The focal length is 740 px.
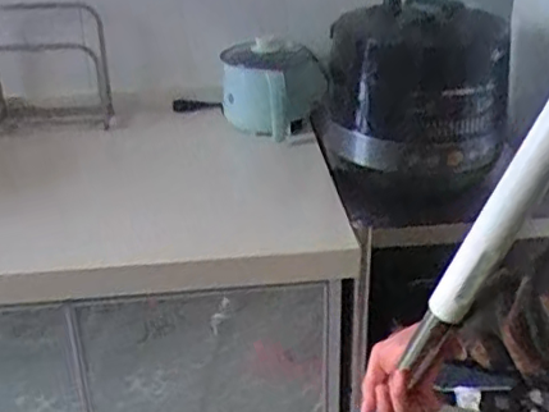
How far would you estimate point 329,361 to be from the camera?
47.78 inches

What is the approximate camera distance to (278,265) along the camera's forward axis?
1.060 metres

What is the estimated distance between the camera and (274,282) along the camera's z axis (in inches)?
42.28

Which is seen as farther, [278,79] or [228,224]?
[228,224]

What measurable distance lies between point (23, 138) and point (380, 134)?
2.558 ft

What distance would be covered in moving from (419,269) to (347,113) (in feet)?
0.913

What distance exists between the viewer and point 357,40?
1.148 meters

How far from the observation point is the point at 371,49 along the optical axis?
115.8 cm

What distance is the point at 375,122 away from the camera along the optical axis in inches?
47.00

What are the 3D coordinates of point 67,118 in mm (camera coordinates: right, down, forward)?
(-420, -178, 1503)

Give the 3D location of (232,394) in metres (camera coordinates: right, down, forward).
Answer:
(-0.071, 0.318, 1.243)

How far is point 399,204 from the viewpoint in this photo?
3.599 feet

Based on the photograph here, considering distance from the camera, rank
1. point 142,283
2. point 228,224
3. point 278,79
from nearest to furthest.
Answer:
1. point 142,283
2. point 278,79
3. point 228,224

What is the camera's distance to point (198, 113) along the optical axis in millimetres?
1483

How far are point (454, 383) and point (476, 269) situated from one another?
3.75 inches

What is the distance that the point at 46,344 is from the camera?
3.652 feet

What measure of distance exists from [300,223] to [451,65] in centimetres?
61.1

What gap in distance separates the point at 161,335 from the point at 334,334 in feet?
0.897

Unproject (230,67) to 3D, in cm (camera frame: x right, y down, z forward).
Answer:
(-7.9, -25.3, 134.2)

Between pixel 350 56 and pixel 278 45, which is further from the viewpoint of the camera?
pixel 278 45

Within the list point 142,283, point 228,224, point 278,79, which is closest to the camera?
point 142,283

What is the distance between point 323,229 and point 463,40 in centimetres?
66.2

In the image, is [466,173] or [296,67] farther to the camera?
[296,67]
